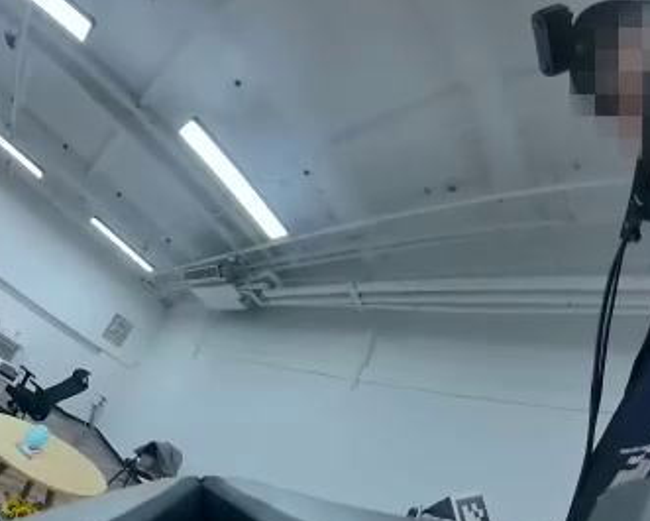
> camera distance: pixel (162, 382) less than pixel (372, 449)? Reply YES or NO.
NO
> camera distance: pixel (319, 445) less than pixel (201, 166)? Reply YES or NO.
YES
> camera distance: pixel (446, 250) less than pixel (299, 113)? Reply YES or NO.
NO
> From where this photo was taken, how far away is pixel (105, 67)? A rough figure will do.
Roughly 256 centimeters
